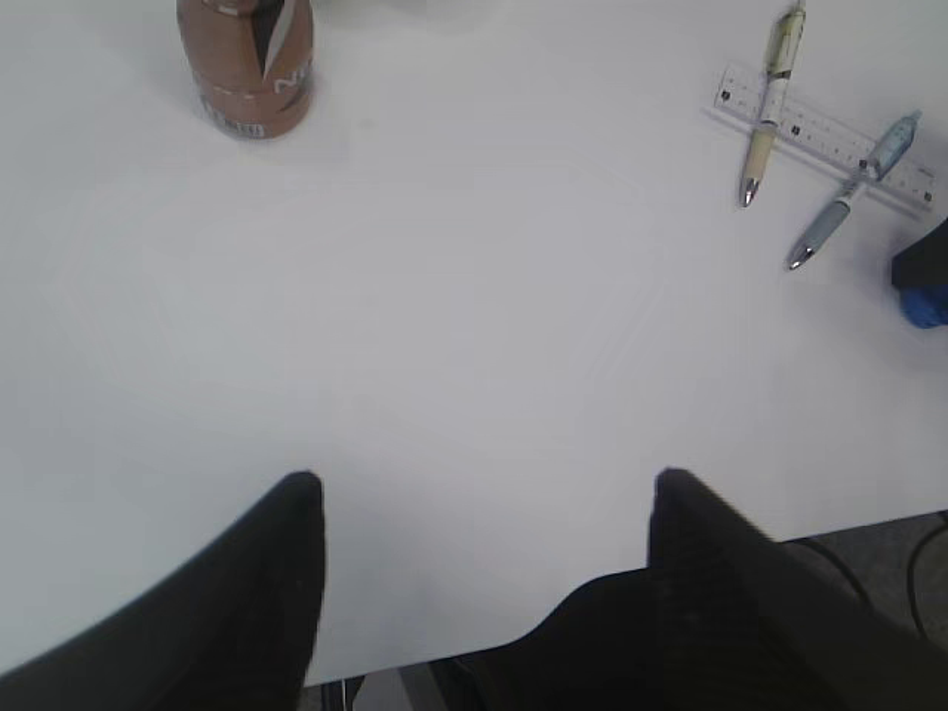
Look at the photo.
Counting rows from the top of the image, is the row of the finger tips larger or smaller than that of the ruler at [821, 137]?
The row number is larger for the finger tips.
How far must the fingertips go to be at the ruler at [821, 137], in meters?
Distance is 0.447 m.
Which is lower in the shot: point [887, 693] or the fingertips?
In the shot, point [887, 693] appears lower than the fingertips.
